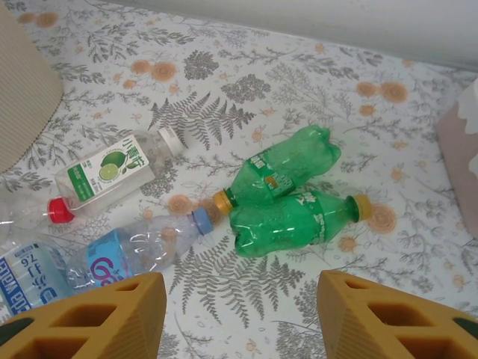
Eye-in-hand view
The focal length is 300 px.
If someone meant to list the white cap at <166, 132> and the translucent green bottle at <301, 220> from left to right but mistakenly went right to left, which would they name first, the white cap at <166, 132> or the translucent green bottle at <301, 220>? the translucent green bottle
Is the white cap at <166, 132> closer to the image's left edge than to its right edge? yes
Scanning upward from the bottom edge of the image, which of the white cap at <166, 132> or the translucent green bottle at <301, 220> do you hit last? the white cap
